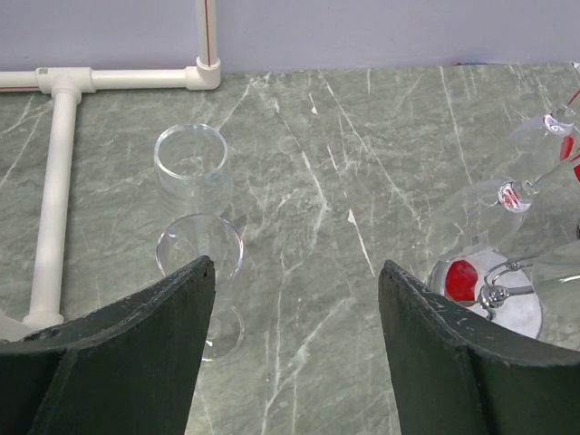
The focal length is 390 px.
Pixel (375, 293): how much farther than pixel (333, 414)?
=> Roughly 2.9 inches.
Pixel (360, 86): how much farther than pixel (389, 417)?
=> Roughly 9.7 inches.
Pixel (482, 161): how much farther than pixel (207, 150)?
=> Roughly 10.6 inches.
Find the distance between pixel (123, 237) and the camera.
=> Its depth is about 18.5 inches.
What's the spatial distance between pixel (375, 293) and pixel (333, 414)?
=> That's roughly 5.8 inches.
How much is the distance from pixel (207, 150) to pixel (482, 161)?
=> Estimated: 18.4 inches.
